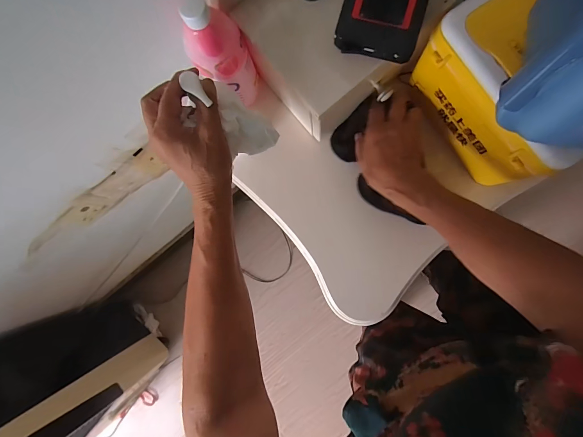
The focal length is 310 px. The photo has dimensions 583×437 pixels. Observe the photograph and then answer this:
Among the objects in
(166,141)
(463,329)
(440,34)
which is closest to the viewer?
(166,141)

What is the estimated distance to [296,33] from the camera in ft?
1.190

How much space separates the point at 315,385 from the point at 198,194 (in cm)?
110.1

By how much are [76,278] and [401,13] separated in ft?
3.001

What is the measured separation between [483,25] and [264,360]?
1.156m

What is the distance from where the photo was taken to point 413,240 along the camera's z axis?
460 mm

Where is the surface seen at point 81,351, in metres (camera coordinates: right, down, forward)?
(-0.697, 0.442, 1.062)

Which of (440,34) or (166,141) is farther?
(440,34)

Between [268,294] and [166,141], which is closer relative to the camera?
[166,141]

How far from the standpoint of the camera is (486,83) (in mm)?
313

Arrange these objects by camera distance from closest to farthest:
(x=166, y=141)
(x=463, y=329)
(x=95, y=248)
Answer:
(x=166, y=141), (x=463, y=329), (x=95, y=248)

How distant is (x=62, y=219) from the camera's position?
580 millimetres

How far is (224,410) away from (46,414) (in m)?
0.703

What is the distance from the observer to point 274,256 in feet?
4.026

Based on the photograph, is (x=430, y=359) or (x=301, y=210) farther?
(x=301, y=210)

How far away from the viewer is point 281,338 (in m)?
1.194

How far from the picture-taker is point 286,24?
0.363 meters

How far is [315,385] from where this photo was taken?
118.4cm

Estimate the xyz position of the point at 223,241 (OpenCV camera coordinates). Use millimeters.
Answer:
(-70, 24, 323)

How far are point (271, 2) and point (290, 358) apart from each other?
3.751ft

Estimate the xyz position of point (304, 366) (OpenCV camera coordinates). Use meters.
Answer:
(0.051, 0.561, 1.195)

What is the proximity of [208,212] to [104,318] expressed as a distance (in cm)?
106.3

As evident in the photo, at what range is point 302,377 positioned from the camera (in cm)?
118.6
